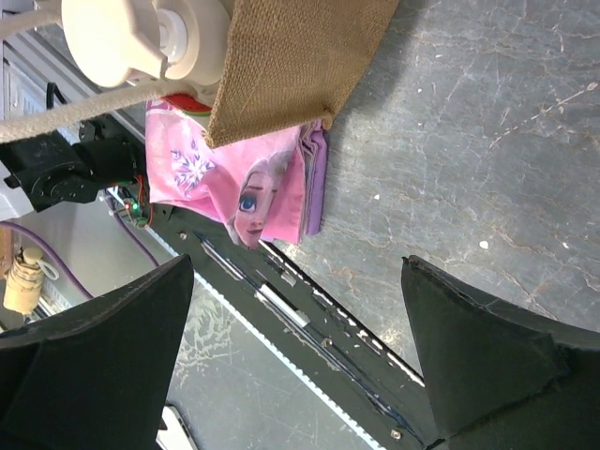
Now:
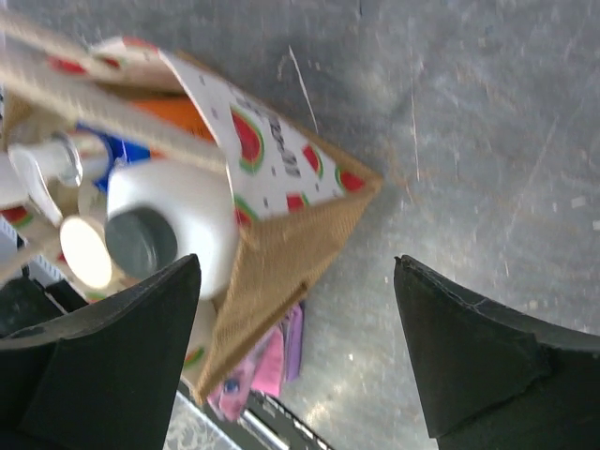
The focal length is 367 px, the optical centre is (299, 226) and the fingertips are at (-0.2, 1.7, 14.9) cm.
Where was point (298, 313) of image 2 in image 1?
[322, 147]
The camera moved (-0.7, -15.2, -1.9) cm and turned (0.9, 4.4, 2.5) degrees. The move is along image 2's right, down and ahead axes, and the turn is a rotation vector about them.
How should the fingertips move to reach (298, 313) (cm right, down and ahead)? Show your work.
Match in image 1: (322, 147)
Lens distortion: small
Without the rotation = (322, 147) rotated by (-0.9, -4.4, -2.5) degrees = (290, 153)
Parallax in y = 153 - 313 = -160 px
Pixels from centre = 153 - 226 = -73 px
Depth = (focal length · move down - pixels from centre · move ahead) / parallax = (367 · (-15.2) - (-73) · (-1.9)) / (-160) = (-5578.4 - 138.7) / (-160) = -5717.1 / (-160) = 35.7 cm
Right of the camera = (x - centre x) · depth / focal length = (298 - 299) · 35.7 / 367 = -0.1 cm
Down from the camera = (y - centre y) · depth / focal length = (313 - 226) · 35.7 / 367 = 8.5 cm
Offset = (right, down, depth) - fingertips = (-0.1, 8.5, 35.7) - (-0.2, 1.7, 14.9) = (0.1, 6.8, 20.8) cm
Between the fingers? no
